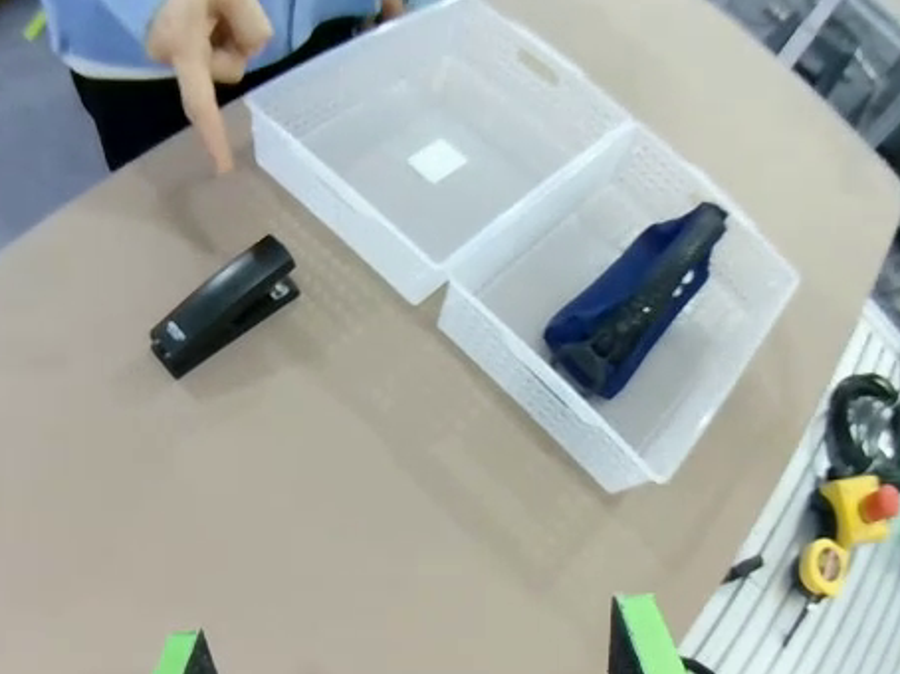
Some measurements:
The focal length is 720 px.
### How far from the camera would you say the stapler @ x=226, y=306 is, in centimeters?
Roughly 48.6 centimeters.

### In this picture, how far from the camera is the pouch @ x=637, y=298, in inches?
Roughly 19.4 inches.

